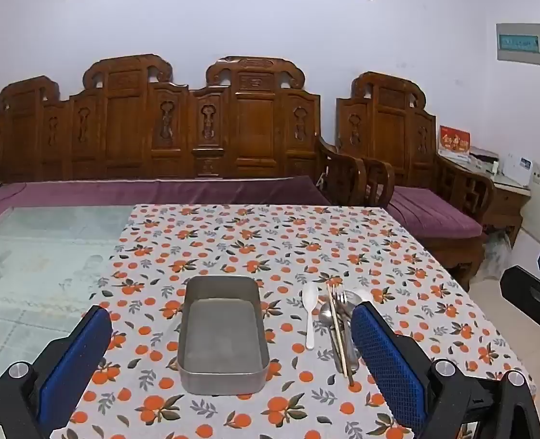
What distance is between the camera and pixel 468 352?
1.402 feet

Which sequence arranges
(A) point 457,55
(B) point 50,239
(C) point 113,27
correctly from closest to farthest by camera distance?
(B) point 50,239
(C) point 113,27
(A) point 457,55

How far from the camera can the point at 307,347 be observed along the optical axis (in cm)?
44.0

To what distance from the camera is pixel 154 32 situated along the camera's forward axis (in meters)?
1.277

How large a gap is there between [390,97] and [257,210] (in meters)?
1.214

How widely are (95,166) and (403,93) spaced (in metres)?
1.832

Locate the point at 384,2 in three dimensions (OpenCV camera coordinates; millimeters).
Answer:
(740, -1295, 1342)

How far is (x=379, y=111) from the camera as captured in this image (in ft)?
5.142

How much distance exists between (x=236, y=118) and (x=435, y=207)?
1.123 m

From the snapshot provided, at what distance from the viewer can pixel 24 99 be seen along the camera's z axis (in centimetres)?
122.2

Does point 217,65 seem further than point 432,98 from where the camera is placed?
No

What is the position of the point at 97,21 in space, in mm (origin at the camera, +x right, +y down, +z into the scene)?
(-922, -1129, 1178)

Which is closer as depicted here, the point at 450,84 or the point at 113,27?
the point at 113,27

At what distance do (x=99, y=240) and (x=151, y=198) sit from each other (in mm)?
567

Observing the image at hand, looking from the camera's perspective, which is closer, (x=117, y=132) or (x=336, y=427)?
(x=336, y=427)

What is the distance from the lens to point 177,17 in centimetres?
126.4

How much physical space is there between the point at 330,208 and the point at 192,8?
1.272 metres

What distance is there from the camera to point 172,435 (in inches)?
11.04

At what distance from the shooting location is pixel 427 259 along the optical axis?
721 mm

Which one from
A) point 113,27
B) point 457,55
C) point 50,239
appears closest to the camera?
point 50,239

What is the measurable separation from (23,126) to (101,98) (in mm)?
572

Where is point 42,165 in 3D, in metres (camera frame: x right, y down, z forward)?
(-1.310, -0.328, 1.335)

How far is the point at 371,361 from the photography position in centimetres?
10.0
